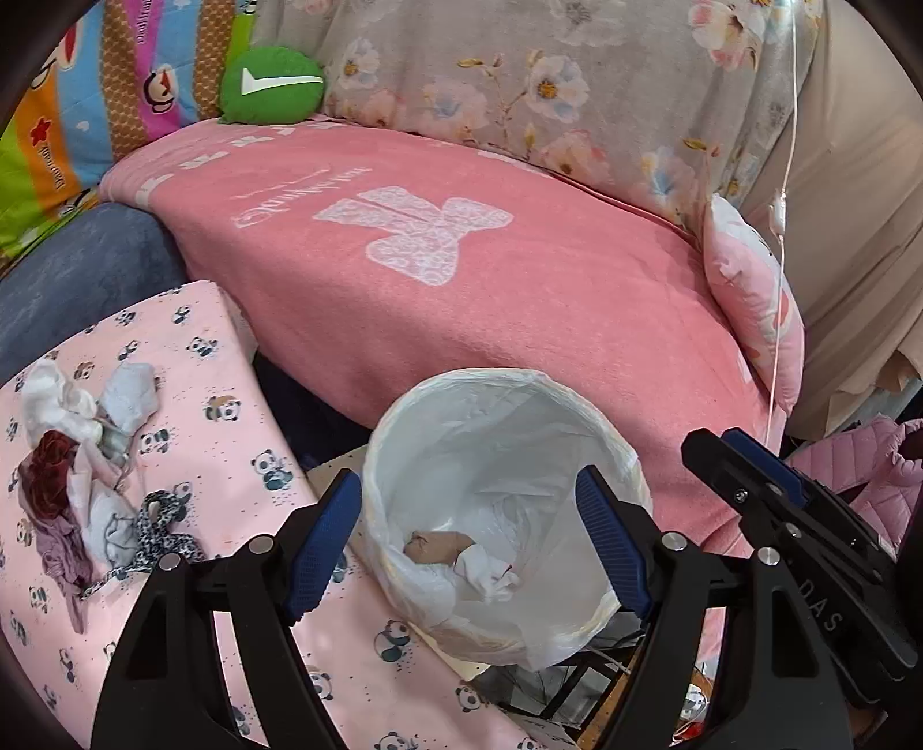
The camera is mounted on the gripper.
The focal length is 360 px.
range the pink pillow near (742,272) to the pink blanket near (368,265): 55.1 centimeters.
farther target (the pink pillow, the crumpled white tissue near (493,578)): The pink pillow.
